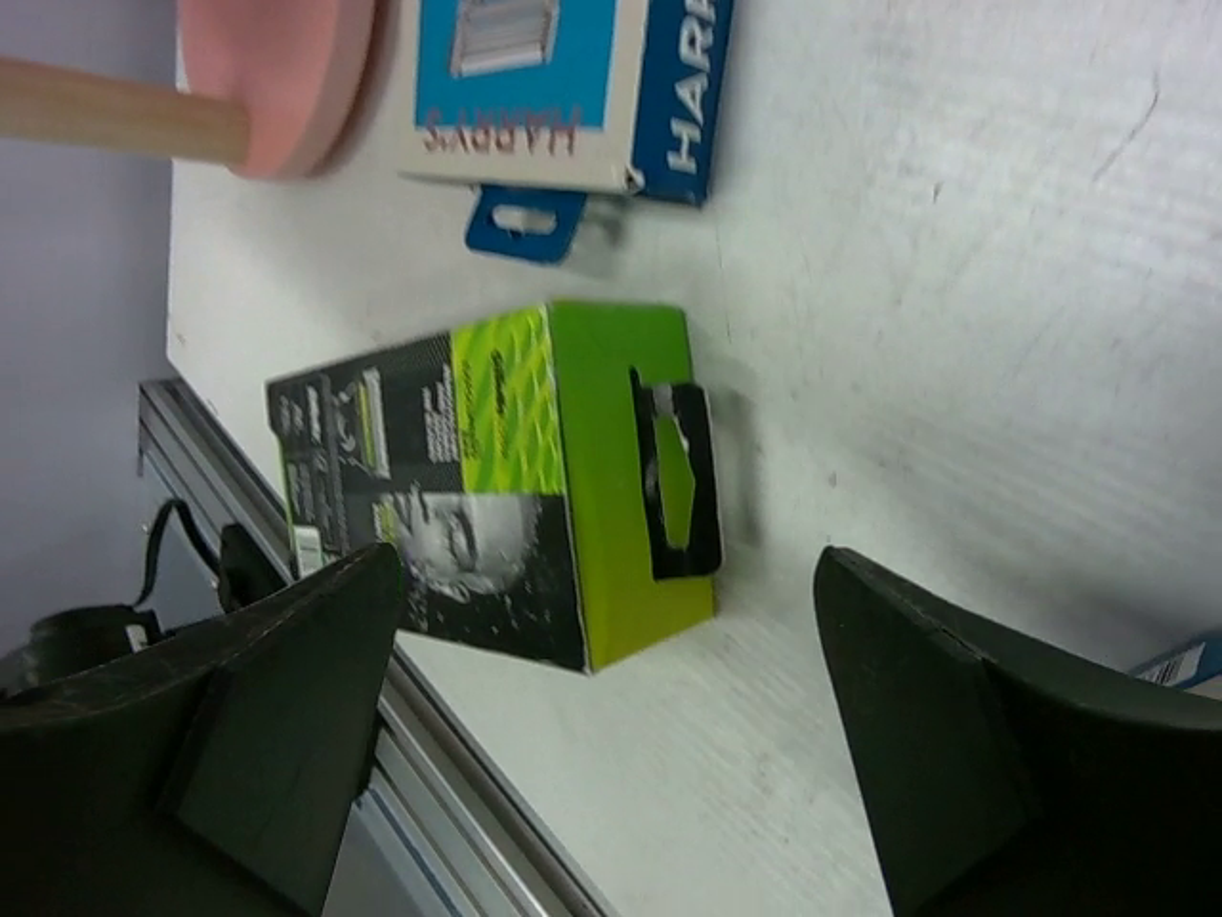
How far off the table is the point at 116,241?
26 millimeters

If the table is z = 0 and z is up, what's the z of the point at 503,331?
55 millimeters

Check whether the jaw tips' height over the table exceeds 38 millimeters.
Yes

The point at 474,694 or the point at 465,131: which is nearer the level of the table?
The point at 474,694

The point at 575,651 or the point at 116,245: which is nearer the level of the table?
The point at 116,245

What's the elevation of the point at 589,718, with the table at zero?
0 millimeters

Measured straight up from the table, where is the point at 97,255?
38 millimeters

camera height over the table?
184 millimeters

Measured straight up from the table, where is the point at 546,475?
55 millimeters

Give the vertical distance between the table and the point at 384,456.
55 millimeters

